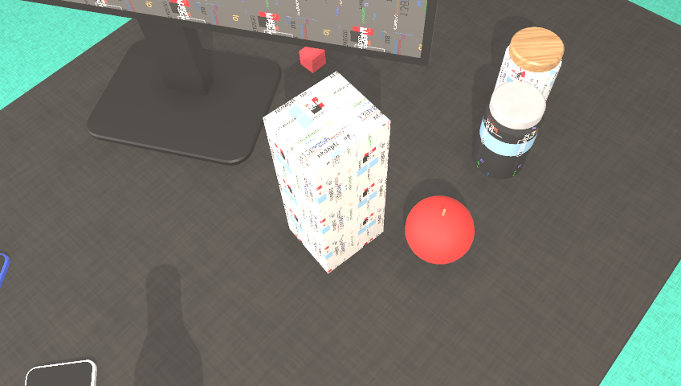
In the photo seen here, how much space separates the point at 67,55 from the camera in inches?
78.77

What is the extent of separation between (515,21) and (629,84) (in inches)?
6.83

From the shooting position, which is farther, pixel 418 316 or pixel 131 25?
pixel 131 25

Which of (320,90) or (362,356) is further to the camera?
(362,356)

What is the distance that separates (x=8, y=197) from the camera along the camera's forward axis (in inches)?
27.27

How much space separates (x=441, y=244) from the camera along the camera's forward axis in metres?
0.582

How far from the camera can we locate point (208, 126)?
72.4 centimetres

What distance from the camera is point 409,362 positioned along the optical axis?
1.900ft

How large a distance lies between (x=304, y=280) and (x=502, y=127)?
0.264m

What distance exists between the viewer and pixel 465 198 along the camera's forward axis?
0.671 metres

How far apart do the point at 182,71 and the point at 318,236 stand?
0.299 m

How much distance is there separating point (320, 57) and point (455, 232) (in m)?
0.318

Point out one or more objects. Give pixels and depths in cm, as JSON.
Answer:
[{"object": "jar", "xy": [508, 129], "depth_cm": 60.2}, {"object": "block", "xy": [312, 58], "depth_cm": 75.6}, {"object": "monitor", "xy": [232, 82], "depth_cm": 75.9}, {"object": "box", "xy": [331, 168], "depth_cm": 46.6}]

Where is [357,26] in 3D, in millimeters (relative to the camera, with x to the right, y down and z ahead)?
(17, -162, 568)

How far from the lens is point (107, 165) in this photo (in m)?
0.711

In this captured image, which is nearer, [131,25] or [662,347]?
[131,25]

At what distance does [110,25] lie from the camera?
2.069 m

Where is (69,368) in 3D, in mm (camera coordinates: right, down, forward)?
(-270, 175, 579)
